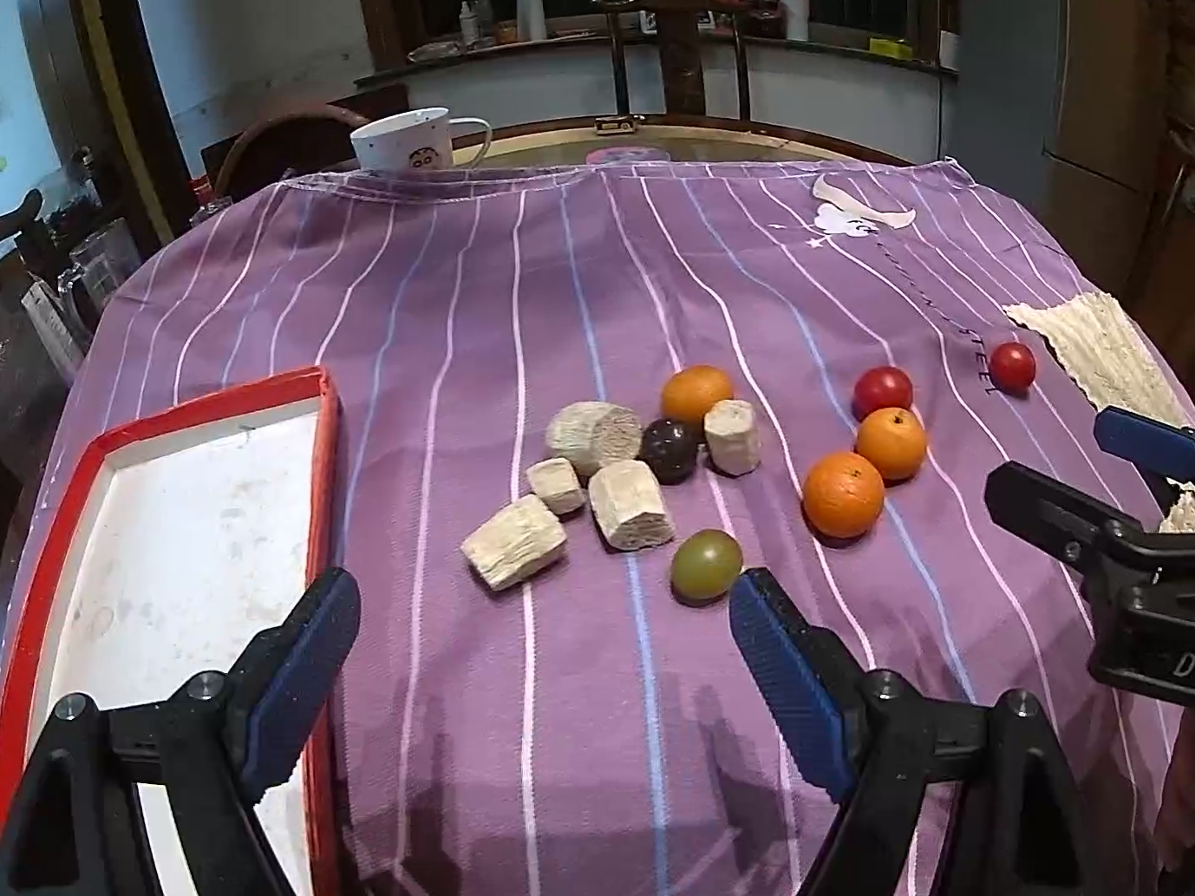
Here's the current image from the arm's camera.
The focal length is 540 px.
Query: Give the depth of the ridged beige block at pixel (627,500) relative to the camera.
a) 5.2 in b) 8.0 in
Result: b)
Query: Is it the purple cloth at pixel (574,782) or the green fruit at pixel (704,566) that's farther from the camera?
a) the purple cloth b) the green fruit
Result: b)
Query: Grasp planning: width of the ridged beige block at pixel (627,500)?
a) 1.1 in b) 0.5 in
Result: a)
